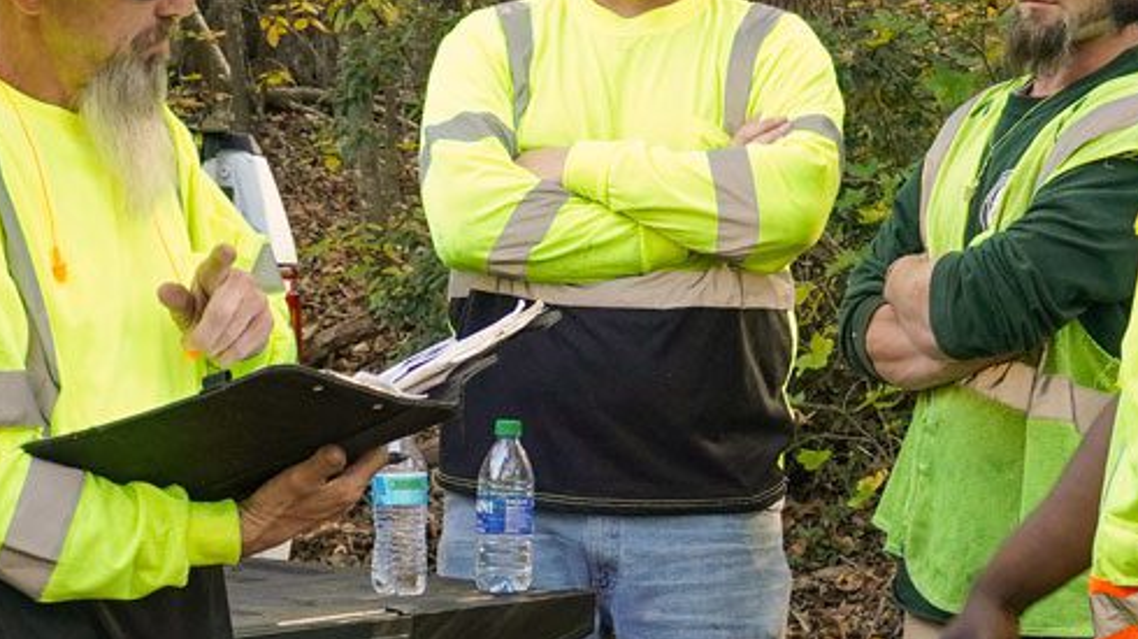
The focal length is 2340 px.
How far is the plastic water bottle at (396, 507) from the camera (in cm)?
519.1
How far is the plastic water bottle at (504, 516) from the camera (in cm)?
495.3
